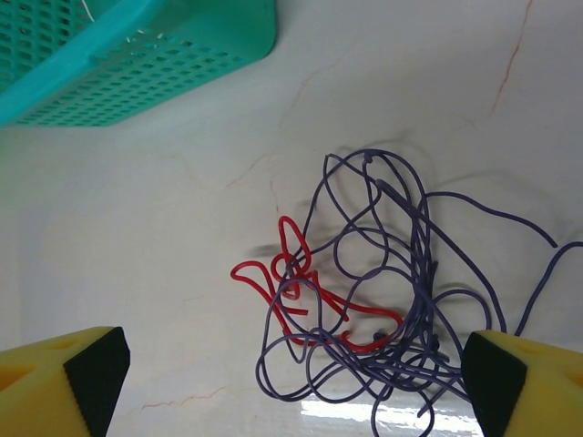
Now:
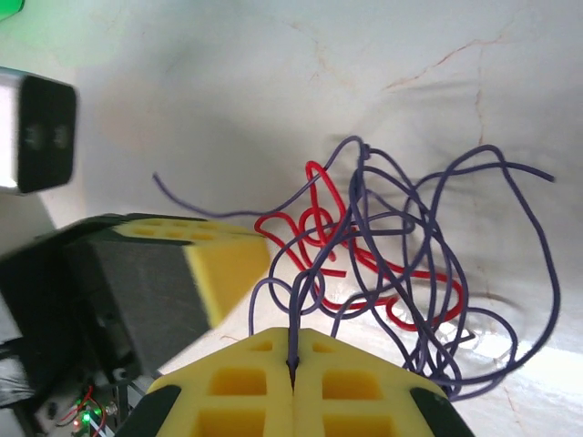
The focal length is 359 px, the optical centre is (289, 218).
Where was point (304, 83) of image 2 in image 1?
[182, 191]
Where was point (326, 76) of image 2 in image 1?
[193, 184]
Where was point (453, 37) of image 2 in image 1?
[253, 154]
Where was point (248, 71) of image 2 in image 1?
[147, 189]
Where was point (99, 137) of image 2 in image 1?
[36, 258]
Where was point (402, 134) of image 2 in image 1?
[238, 212]
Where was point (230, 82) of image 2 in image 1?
[136, 197]
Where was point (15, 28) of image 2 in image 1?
out of view
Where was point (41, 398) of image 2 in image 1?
out of view
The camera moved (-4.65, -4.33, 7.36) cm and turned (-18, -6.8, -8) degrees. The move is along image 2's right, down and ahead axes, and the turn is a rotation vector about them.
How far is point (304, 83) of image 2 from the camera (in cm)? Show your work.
Same point in image 1: (182, 191)
Lens distortion: small
Without the rotation = (182, 191) rotated by (18, 6.8, 8) degrees = (234, 61)
Disparity in x = 234 - 304 = -70 px
Pixels from centre = 234 - 289 = -55 px
Depth = (focal length * move right - pixels from centre * move ahead) / disparity = (359 * (-4.65) - (-55) * 7.36) / (-70) = (-1669.35 - (-404.8)) / (-70) = -1264.55 / (-70) = 18.1 cm
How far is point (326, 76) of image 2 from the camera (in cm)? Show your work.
Same point in image 1: (193, 184)
Lens distortion: small
Without the rotation = (193, 184) rotated by (18, 6.8, 8) degrees = (245, 54)
Disparity in x = 245 - 326 = -81 px
Pixels from centre = 245 - 289 = -44 px
Depth = (focal length * move right - pixels from centre * move ahead) / disparity = (359 * (-4.65) - (-44) * 7.36) / (-81) = (-1669.35 - (-323.84)) / (-81) = -1345.51 / (-81) = 16.6 cm
